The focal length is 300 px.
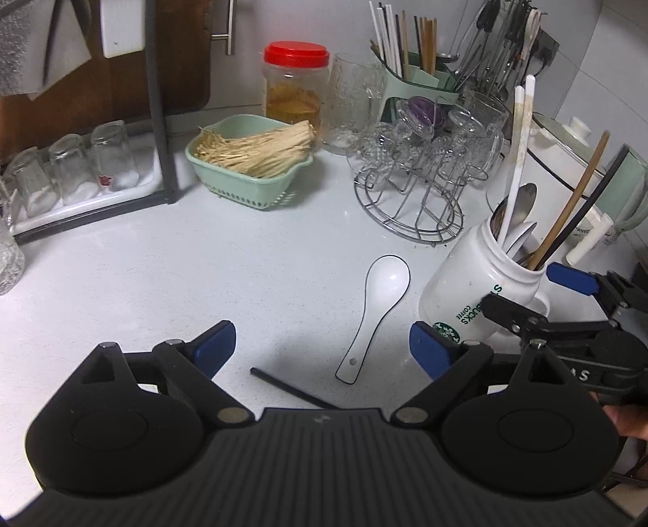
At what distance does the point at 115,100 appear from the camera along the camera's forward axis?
11.28 inches

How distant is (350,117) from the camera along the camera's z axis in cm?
42.7

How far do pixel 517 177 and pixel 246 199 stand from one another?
284 mm

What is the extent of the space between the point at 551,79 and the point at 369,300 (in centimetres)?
94.4

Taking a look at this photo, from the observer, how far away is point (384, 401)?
0.246 meters

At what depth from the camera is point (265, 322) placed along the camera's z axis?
0.276m

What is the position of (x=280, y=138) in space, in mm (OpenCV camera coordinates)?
(-49, -136, 335)

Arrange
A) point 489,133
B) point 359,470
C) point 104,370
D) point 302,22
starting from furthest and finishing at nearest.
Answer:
point 489,133 > point 302,22 > point 104,370 > point 359,470

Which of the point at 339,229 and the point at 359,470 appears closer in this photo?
the point at 359,470

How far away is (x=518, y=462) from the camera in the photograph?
0.124ft

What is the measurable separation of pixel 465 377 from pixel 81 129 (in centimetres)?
46.0

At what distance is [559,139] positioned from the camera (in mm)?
310

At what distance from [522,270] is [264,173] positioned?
29.0 centimetres

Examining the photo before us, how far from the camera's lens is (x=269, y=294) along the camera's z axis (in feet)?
0.974

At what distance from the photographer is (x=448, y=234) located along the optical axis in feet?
1.330

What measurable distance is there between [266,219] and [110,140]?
0.748 feet

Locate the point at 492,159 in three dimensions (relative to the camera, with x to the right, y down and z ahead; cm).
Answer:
(27.6, -15.6, 42.2)

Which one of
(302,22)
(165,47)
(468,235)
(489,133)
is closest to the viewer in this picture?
(468,235)

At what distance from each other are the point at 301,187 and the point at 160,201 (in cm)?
18.9

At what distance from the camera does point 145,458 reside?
0.131 feet

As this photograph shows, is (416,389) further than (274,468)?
Yes

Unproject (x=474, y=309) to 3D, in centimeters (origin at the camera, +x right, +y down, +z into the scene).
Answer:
(12.9, 4.5, 23.4)
